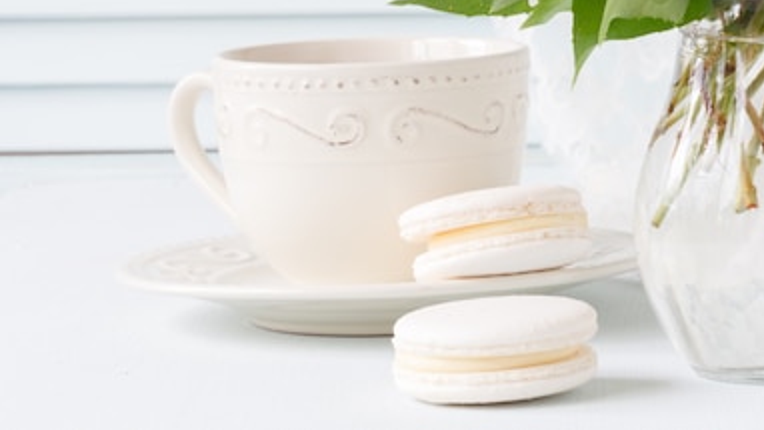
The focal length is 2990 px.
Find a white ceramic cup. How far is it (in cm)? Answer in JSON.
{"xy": [351, 143], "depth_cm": 92.7}
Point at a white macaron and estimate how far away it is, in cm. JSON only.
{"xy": [495, 349], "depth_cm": 83.8}
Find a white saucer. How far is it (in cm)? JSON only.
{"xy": [341, 303], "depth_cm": 91.2}
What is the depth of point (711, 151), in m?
0.845
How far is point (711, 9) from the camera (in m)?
0.853
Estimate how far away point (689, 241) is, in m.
0.847
